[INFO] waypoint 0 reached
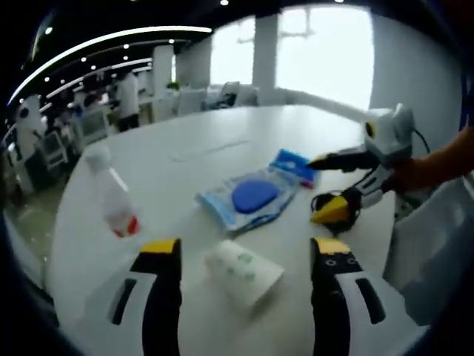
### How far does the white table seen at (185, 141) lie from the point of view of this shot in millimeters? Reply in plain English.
The white table seen at (185, 141) lies at roughly 581 millimeters from the camera.

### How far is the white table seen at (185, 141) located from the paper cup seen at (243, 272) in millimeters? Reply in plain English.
The estimated distance from the paper cup seen at (243, 272) to the white table seen at (185, 141) is 548 millimeters.

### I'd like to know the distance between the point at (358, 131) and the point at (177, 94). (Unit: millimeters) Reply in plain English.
Going straight from the point at (358, 131) to the point at (177, 94) covers 3091 millimeters.

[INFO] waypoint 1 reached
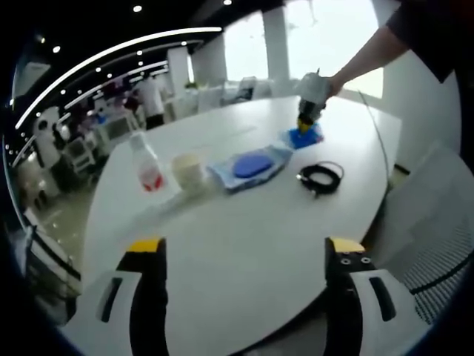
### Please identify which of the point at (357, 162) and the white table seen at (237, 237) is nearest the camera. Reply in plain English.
Checking the point at (357, 162) against the white table seen at (237, 237), the one with less depth is the white table seen at (237, 237).

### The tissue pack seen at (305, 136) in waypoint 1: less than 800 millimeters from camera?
Yes

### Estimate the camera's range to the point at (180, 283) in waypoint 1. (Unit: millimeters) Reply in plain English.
The depth of the point at (180, 283) in waypoint 1 is 184 millimeters.

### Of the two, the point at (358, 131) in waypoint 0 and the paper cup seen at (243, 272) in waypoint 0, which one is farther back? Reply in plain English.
Comparing how far the point at (358, 131) in waypoint 0 and the paper cup seen at (243, 272) in waypoint 0 are from the camera, the farther is the point at (358, 131) in waypoint 0.

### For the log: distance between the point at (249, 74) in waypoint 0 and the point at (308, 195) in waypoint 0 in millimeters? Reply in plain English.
The point at (249, 74) in waypoint 0 and the point at (308, 195) in waypoint 0 are 3435 millimeters apart.

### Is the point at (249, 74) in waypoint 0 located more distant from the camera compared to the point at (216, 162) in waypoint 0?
Yes

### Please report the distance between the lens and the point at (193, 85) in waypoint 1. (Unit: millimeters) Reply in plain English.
Seen from the camera, the point at (193, 85) in waypoint 1 lies at a depth of 3010 millimeters.

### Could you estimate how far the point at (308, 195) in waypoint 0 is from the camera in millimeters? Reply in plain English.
The estimated depth of the point at (308, 195) in waypoint 0 from the camera is 339 millimeters.

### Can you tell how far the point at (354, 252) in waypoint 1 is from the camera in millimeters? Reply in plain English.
Relative to the camera, the point at (354, 252) in waypoint 1 sits at a depth of 74 millimeters.

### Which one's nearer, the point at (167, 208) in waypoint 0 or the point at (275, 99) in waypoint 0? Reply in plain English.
Of the point at (167, 208) in waypoint 0 and the point at (275, 99) in waypoint 0, the one in front from the camera's view is the point at (167, 208) in waypoint 0.

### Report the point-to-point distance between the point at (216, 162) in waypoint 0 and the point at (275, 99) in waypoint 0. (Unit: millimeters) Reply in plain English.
Straight-line distance, the point at (216, 162) in waypoint 0 to the point at (275, 99) in waypoint 0: 1898 millimeters.

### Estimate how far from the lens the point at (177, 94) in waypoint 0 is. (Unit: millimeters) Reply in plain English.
The image puts the point at (177, 94) in waypoint 0 at a depth of 2668 millimeters.

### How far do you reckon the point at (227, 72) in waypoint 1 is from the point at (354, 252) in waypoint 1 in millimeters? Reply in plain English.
Straight-line distance, the point at (227, 72) in waypoint 1 to the point at (354, 252) in waypoint 1: 4853 millimeters.

